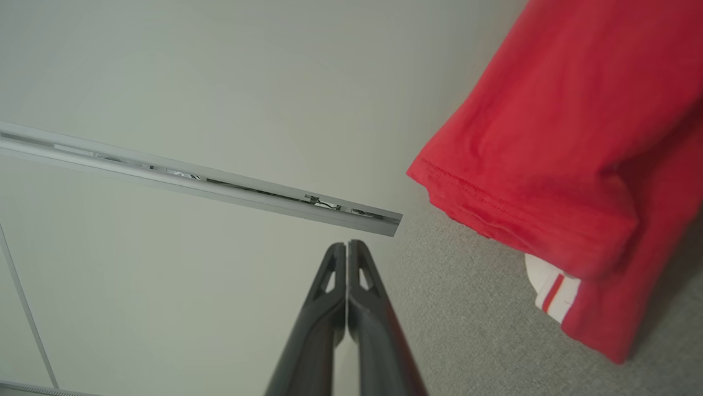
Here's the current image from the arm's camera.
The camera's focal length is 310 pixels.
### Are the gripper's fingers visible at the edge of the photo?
Yes, they are

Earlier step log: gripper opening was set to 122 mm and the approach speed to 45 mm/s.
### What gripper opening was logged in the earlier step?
122 mm

### Straight-line distance, the point at 339,224 to the red cloth at 573,128? Tell me briefly.
About 69.0 cm apart.

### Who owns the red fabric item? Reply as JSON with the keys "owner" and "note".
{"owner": null, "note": "The photo can't show who owns it"}

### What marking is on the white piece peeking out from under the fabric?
A red stripe

